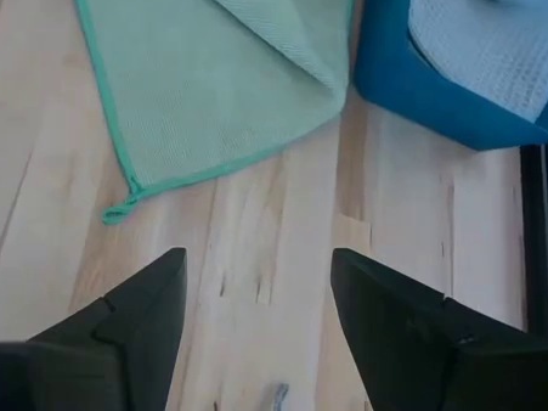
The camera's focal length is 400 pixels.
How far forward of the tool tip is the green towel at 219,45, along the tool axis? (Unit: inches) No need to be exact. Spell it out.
Nine inches
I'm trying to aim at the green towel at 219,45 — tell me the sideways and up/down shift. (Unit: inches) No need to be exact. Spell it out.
One inch to the left; two inches up
